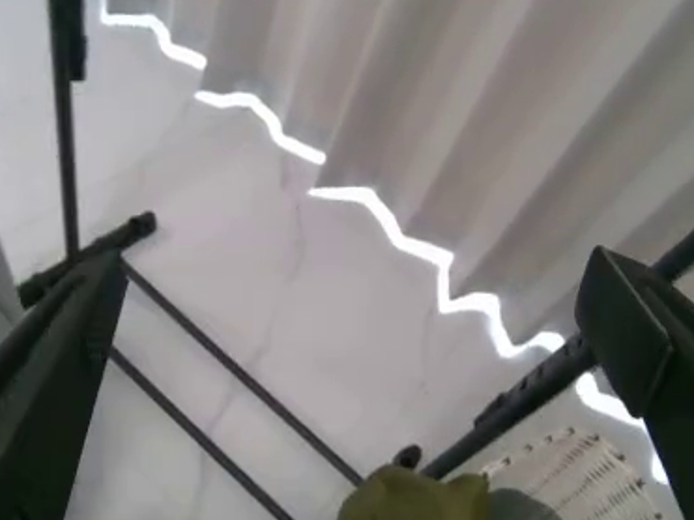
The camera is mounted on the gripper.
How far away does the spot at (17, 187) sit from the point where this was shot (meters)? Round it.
Estimated at 1.24 m.
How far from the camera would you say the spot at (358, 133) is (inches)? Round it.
About 55 in from the camera.
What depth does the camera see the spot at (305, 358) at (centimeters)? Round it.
120 cm from the camera.
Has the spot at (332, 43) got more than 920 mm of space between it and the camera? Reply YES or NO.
YES
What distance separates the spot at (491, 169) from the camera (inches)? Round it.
About 50 in.
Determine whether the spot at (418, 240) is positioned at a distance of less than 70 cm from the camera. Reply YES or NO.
NO
